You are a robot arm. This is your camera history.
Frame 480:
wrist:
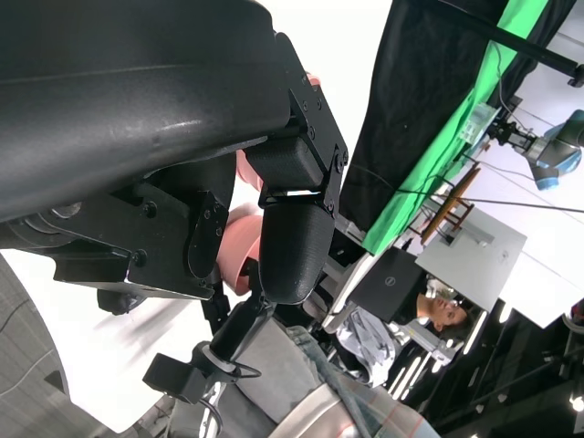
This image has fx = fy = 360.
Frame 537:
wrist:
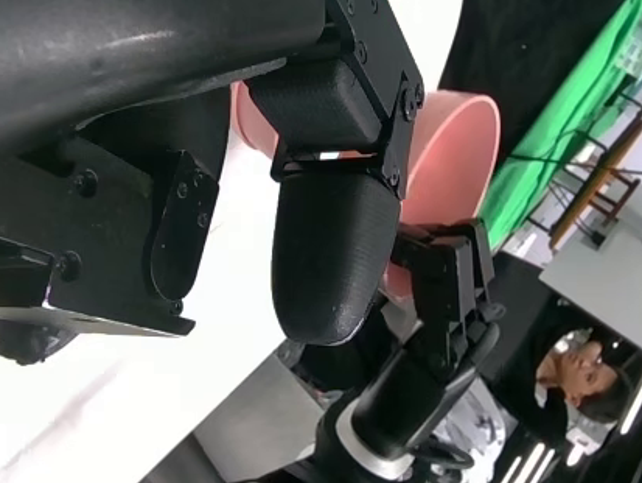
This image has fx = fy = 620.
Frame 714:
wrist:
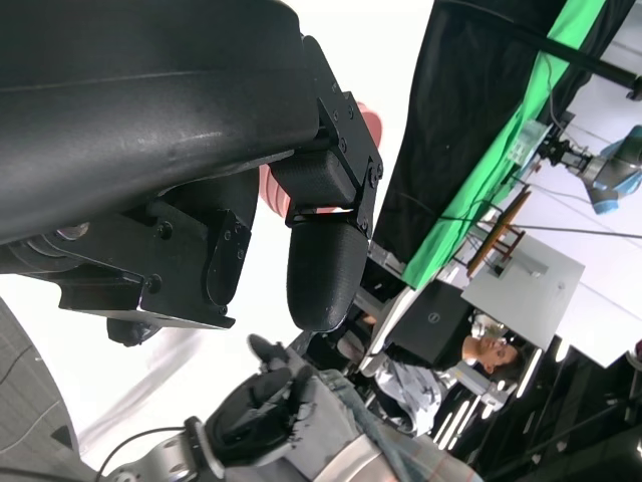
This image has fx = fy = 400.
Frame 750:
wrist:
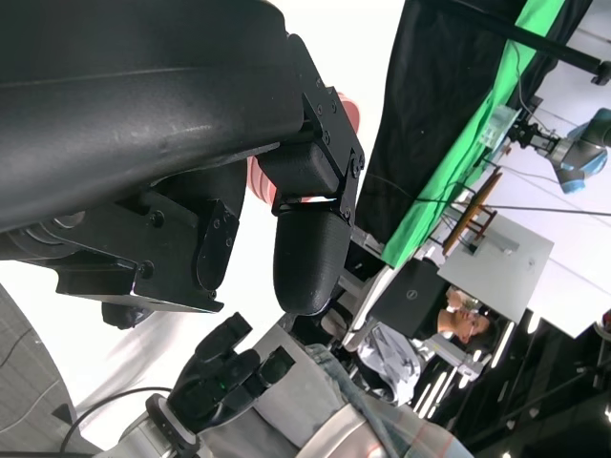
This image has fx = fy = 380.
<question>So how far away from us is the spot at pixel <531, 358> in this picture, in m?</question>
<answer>3.62 meters</answer>
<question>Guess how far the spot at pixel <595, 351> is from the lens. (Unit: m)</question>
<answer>3.07 meters</answer>
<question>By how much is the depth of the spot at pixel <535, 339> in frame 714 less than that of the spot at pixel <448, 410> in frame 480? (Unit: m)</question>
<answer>2.40 meters</answer>
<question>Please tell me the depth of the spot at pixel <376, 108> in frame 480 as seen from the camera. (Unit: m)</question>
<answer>0.97 meters</answer>
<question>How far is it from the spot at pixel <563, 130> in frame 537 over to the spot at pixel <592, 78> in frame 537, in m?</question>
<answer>0.12 meters</answer>
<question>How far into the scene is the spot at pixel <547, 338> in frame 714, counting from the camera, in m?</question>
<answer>1.43 meters</answer>
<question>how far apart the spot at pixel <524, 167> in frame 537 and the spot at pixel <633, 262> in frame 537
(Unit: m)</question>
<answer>0.68 meters</answer>
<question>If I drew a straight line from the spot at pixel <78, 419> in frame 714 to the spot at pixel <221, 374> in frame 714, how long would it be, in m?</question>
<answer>0.26 meters</answer>
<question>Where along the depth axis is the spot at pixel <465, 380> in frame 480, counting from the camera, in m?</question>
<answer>3.86 meters</answer>
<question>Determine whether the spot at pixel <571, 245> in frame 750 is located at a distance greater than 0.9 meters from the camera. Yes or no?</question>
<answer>yes</answer>
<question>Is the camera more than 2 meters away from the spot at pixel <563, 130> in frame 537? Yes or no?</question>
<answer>no</answer>
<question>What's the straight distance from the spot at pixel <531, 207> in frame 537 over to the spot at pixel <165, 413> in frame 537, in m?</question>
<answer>0.95 meters</answer>
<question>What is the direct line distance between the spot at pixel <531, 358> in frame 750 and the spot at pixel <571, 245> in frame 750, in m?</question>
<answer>2.11 meters</answer>
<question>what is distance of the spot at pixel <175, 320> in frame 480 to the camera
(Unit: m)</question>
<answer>0.54 meters</answer>
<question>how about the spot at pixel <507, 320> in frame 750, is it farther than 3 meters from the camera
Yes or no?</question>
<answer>no</answer>
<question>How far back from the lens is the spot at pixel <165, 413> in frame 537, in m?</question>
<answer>0.67 meters</answer>
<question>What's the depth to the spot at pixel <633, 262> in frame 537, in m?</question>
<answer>1.54 meters</answer>
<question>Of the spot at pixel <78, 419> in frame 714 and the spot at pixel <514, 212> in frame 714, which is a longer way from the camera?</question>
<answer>the spot at pixel <514, 212> in frame 714</answer>
